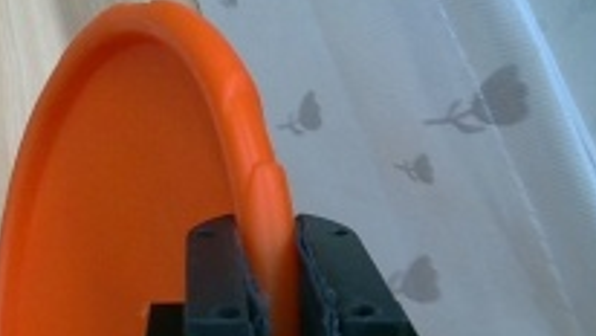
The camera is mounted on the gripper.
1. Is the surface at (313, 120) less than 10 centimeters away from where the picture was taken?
No
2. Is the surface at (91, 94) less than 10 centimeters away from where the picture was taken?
No
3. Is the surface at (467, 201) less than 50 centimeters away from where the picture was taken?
Yes
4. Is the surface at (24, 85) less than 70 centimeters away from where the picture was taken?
Yes
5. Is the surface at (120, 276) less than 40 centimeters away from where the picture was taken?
Yes
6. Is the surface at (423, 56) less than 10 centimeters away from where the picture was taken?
No
